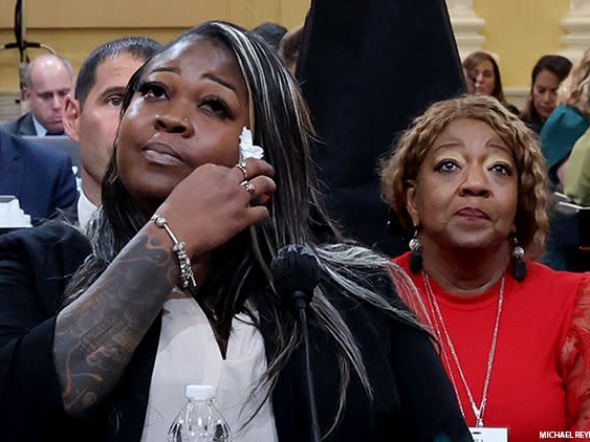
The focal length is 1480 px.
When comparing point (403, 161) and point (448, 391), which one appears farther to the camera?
point (403, 161)

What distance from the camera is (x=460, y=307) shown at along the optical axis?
3103 millimetres

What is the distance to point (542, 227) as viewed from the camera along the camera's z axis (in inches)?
124

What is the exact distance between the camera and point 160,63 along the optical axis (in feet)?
6.69

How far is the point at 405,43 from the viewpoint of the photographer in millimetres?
2747

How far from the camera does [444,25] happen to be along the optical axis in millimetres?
2769

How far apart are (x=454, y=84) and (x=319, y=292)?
36.8 inches

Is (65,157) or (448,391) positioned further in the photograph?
(65,157)

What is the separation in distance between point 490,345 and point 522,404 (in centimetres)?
16

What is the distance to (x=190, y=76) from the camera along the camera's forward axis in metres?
2.02

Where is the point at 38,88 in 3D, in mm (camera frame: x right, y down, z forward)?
(-1341, -693, 7733)

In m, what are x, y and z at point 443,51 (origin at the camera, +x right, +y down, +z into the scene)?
(0.28, -0.32, 2.76)

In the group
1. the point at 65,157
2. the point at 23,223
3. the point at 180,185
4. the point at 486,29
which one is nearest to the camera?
the point at 180,185

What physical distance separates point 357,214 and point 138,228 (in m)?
0.93

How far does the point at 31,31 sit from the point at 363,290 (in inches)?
327

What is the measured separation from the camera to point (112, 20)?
10009 mm

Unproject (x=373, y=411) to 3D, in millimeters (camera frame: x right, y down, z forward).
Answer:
(105, 253, 1969)

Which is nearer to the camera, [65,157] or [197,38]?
[197,38]

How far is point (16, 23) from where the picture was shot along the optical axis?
374 inches

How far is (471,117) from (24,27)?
703cm

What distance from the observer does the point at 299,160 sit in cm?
210

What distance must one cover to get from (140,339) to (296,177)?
0.36 m

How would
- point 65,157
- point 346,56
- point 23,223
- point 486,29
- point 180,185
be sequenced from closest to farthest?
point 180,185
point 346,56
point 23,223
point 65,157
point 486,29
